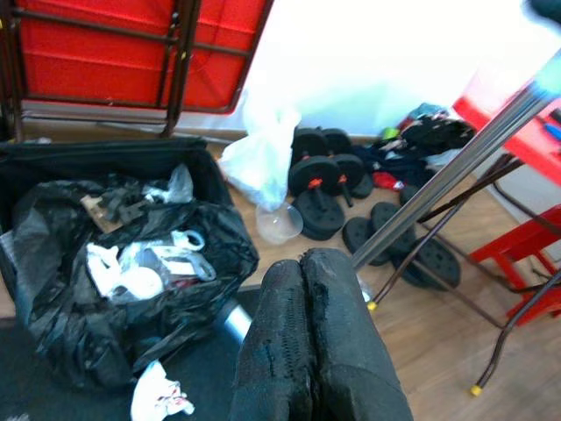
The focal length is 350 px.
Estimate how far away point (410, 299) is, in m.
1.21
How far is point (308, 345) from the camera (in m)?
0.07
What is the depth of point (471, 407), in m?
1.03
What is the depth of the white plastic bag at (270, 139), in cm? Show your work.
True size ≈ 31.4 cm
Opposite edges: (244, 194), (285, 109)
Size in the image = √((285 - 244)² + (194 - 109)²) = 94 px
Distance = focal length · true size / size in the image = 350 · 31.4 / 94 = 116.9 cm
